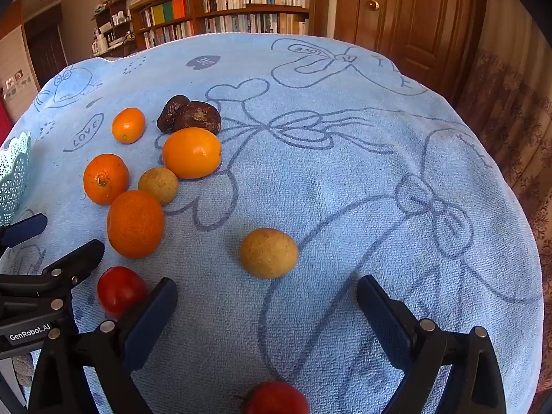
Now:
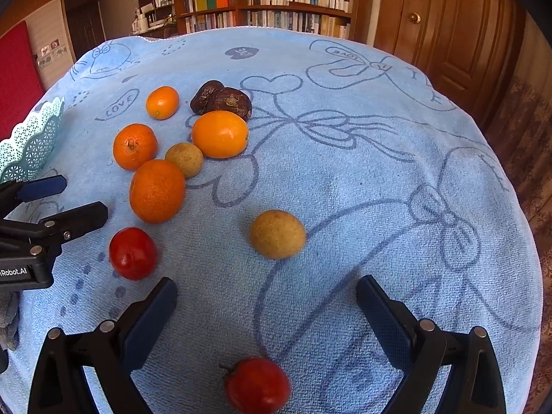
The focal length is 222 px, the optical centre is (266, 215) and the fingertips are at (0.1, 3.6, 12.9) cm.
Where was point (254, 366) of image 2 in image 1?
[268, 390]
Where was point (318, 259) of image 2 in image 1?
[313, 271]
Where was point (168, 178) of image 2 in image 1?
[144, 210]
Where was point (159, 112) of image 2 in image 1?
[127, 135]
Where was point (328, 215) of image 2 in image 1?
[317, 223]
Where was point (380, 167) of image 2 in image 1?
[361, 164]
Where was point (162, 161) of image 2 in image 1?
[136, 191]
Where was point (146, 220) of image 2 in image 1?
[128, 257]
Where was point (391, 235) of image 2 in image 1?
[383, 233]
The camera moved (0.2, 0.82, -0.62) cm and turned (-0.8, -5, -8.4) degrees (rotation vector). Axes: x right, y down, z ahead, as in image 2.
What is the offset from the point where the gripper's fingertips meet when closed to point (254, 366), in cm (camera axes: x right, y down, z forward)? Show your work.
Match in image 1: (268, 390)
Lens distortion: too large to triangulate
Depth by eye: about 7.7 cm
Right of the camera: about -0.5 cm
Down from the camera: about 6.3 cm
Offset = (right, down, depth) - fingertips = (-0.5, 6.3, 7.7) - (0.1, 3.6, 12.9) = (-0.6, 2.7, -5.2) cm
Would closing now pinch that exact spot? no
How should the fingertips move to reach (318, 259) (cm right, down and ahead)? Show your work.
Match in image 1: (313, 271)
Lens distortion: small
With the camera's turn undone = (313, 271) rotated by (0.8, 5, 8.4) degrees = (325, 277)
Parallax in y = 277 - 259 = 18 px
Pixels from centre = 277 - 215 = 62 px
Depth = (focal length * move down - pixels from centre * move ahead) / parallax = (222 * 0.82 - 62 * (-0.62)) / 18 = (182.04 - (-38.44)) / 18 = 220.48 / 18 = 12.2 cm
Right of the camera = (x - centre x) * depth / focal length = (318 - 266) * 12.2 / 222 = 2.9 cm
Down from the camera = (y - centre y) * depth / focal length = (259 - 215) * 12.2 / 222 = 2.4 cm
Offset = (right, down, depth) - fingertips = (2.9, 2.4, 12.2) - (0.1, 3.6, 12.9) = (2.8, -1.2, -0.7) cm
Would closing now pinch that exact spot? maybe
